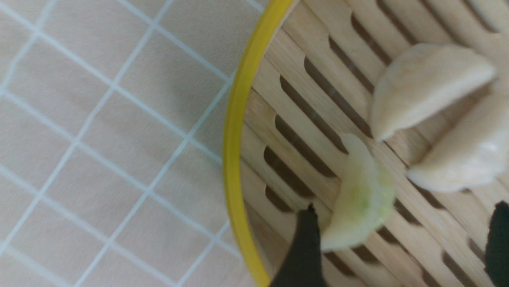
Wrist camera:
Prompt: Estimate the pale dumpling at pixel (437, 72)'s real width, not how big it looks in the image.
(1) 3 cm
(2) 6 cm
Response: (1) 3 cm

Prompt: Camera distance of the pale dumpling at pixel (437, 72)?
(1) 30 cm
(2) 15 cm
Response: (2) 15 cm

